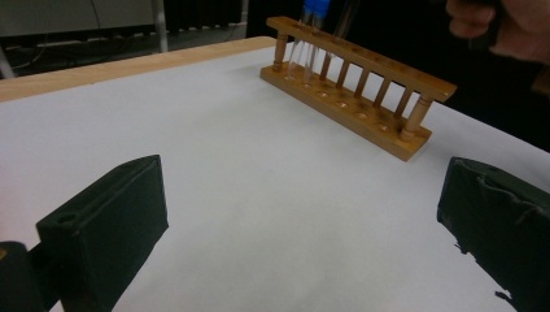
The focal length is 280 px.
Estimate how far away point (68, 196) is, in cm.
21.8
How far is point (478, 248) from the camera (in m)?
0.072
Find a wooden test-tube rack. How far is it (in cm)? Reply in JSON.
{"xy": [396, 133], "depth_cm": 33.3}
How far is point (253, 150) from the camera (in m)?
0.294
